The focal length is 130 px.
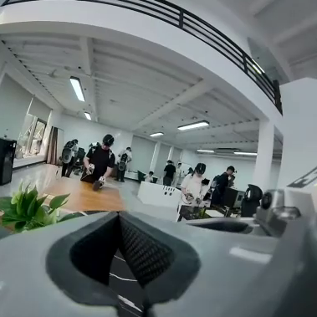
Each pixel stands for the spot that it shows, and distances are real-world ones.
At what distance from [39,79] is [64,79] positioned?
96.3 centimetres

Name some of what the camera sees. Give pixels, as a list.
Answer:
- plant (30, 208)

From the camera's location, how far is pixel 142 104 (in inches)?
137.32

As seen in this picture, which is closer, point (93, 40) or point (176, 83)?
point (93, 40)

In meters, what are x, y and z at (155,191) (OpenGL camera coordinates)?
(-0.061, -1.157, -4.401)

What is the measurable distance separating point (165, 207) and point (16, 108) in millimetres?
5730

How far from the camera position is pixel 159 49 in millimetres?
1203

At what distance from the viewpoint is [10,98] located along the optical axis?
1519 millimetres

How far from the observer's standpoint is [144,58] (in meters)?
1.643

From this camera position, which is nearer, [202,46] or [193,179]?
[202,46]

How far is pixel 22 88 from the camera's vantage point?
1.832m

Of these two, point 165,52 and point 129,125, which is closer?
point 165,52

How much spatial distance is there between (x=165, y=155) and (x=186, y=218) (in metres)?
4.078

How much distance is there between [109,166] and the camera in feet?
6.645

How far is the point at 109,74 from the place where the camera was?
2.153m

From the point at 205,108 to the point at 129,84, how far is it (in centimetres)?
189.8

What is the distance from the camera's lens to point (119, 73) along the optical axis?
2.116 meters

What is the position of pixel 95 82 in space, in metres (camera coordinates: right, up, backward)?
(-1.410, 1.846, -2.435)
